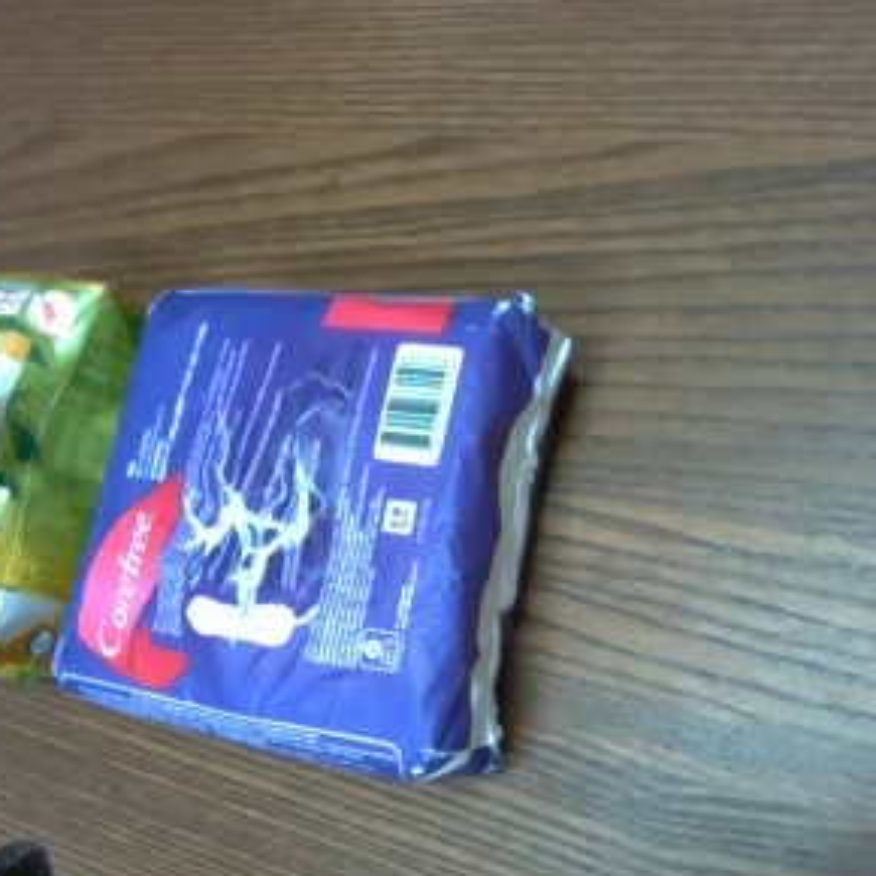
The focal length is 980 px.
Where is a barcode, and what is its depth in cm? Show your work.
Location: (421, 394)
Edges: (405, 462), (429, 347)
Span in pixels = √((429 − 405)² + (462 − 347)²) = 117 px
Actual span ≈ 3.2 cm
Depth = focal length × actual span ÷ span in pixels = 980 × 3.2 ÷ 117 = 26.8 cm
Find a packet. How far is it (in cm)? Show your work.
Location: (312, 518)
Edges: (271, 746), (347, 297)
Span in pixels = √((347 − 271)² + (746 − 297)²) = 455 px
Actual span ≈ 12.4 cm
Depth = focal length × actual span ÷ span in pixels = 980 × 12.4 ÷ 455 = 26.7 cm
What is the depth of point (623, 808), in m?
0.274
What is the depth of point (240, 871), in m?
0.307
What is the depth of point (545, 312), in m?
0.315
